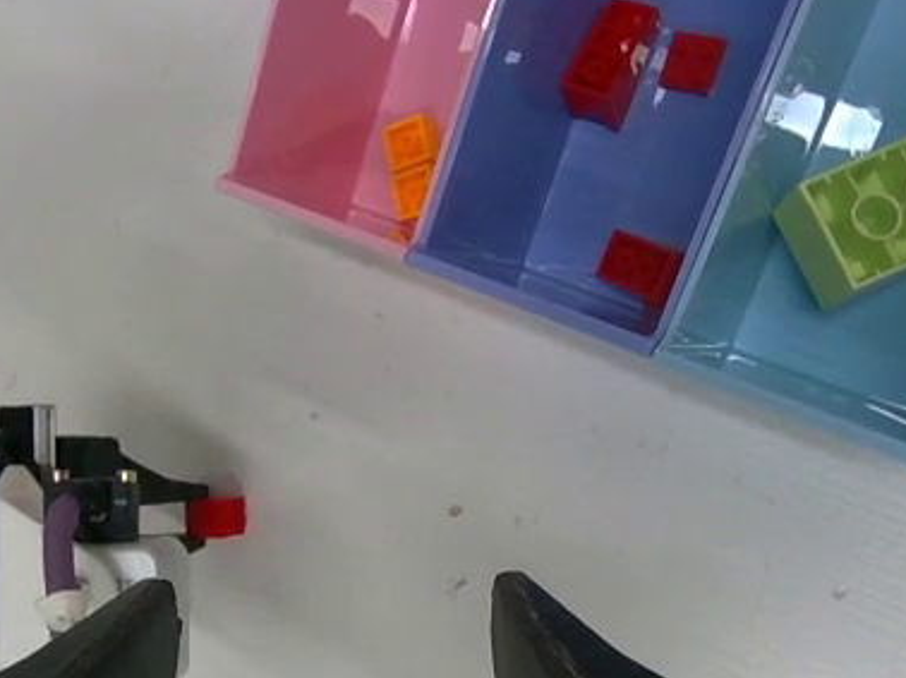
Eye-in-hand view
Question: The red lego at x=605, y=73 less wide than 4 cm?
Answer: Yes

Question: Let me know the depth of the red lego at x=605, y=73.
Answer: I'd say 28.6 cm.

